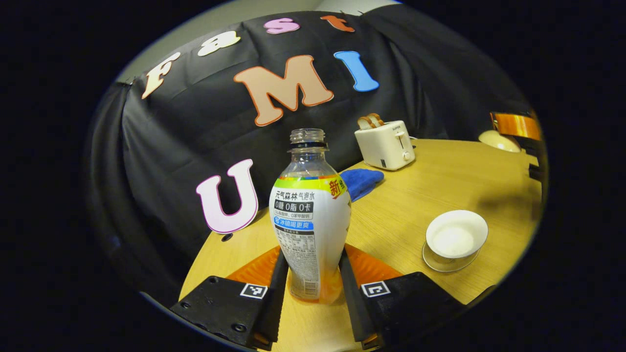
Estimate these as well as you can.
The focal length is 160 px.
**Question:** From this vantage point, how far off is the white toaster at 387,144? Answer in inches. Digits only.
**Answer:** 15.3

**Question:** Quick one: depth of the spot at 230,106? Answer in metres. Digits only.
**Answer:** 0.498

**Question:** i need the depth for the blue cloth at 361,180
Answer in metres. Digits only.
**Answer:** 0.395

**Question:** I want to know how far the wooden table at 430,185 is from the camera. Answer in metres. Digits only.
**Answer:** 0.277

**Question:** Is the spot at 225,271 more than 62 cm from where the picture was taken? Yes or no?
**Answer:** no

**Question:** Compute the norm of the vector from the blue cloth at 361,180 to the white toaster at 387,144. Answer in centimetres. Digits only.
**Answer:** 13.6

